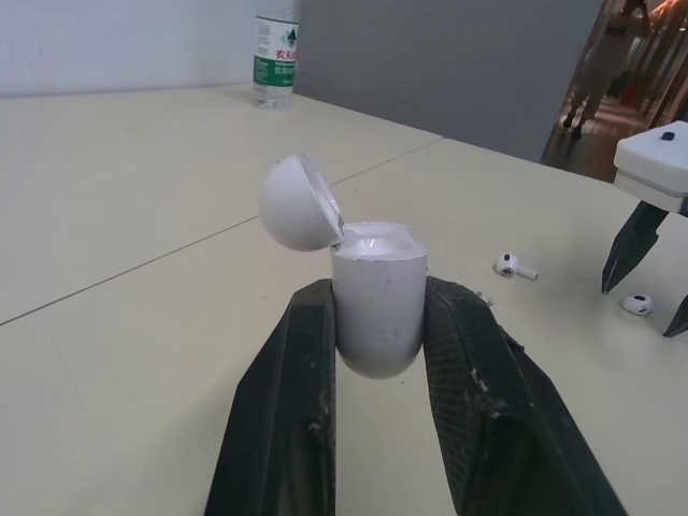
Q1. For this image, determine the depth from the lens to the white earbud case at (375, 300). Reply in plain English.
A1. It's about 8.1 cm away.

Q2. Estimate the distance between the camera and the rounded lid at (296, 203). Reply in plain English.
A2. It's 8.2 cm away.

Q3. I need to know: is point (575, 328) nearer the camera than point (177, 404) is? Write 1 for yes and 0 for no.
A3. 0

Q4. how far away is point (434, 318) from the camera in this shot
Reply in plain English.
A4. Close to 8.2 cm.

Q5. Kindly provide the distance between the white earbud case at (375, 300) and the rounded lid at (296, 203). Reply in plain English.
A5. 2.4 cm

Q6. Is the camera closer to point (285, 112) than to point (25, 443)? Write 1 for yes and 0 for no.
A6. 0

